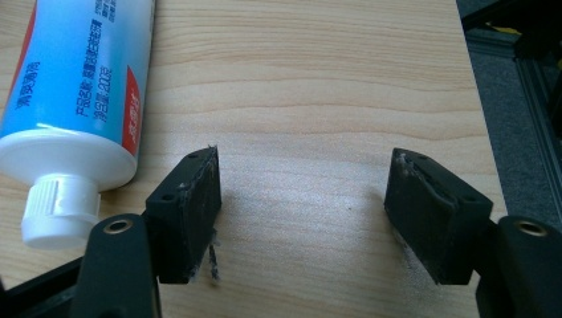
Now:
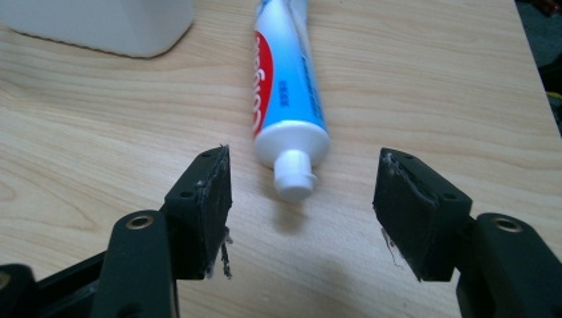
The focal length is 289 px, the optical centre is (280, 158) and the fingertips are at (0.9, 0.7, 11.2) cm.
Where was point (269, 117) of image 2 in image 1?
[5, 124]
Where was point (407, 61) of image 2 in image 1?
[291, 9]
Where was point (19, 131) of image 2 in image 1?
out of view
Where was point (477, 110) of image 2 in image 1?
[377, 66]
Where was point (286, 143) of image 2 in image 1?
[41, 164]
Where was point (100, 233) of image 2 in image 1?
out of view
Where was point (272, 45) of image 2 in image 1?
[40, 10]
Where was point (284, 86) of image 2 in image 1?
[32, 72]
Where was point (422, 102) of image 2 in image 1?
[303, 64]
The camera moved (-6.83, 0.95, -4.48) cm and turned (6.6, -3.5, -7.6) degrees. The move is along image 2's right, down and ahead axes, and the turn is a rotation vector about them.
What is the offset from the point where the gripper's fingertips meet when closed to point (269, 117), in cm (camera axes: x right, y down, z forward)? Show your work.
In image 1: (5, 124)
Lens distortion: small
Corrected for the turn = (5, 124) rotated by (-6.6, 3.5, 7.6) degrees = (44, 126)
Parallax in x = 44 − 269 = -225 px
Pixels from centre = 44 − 280 = -236 px
Depth = (focal length × move right − pixels from centre × move ahead) / parallax = (289 × (-6.83) − (-236) × (-4.48)) / (-225) = (-1973.87 − 1057.28) / (-225) = -3031.15 / (-225) = 13.5 cm
Right of the camera = (x − centre x) × depth / focal length = (269 − 280) × 13.5 / 289 = -0.5 cm
Down from the camera = (y − centre y) × depth / focal length = (117 − 158) × 13.5 / 289 = -1.9 cm
From the fingertips = (right, down, depth) − fingertips = (-0.5, -1.9, 13.5) − (0.9, 0.7, 11.2) = (-1.4, -2.6, 2.3) cm
Between the fingers? no
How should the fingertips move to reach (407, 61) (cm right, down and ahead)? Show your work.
In image 1: (291, 9)
Lens distortion: small
Corrected for the turn = (291, 9) rotated by (-6.6, 3.5, 7.6) degrees = (324, 52)
Parallax in x = 324 − 407 = -83 px
Pixels from centre = 324 − 280 = 44 px
Depth = (focal length × move right − pixels from centre × move ahead) / parallax = (289 × (-6.83) − 44 × (-4.48)) / (-83) = (-1973.87 − (-197.12)) / (-83) = -1776.75 / (-83) = 21.4 cm
Right of the camera = (x − centre x) × depth / focal length = (407 − 280) × 21.4 / 289 = 9.4 cm
Down from the camera = (y − centre y) × depth / focal length = (61 − 158) × 21.4 / 289 = -7.2 cm
From the fingertips = (right, down, depth) − fingertips = (9.4, -7.2, 21.4) − (0.9, 0.7, 11.2) = (8.5, -7.9, 10.2) cm
Between the fingers? no
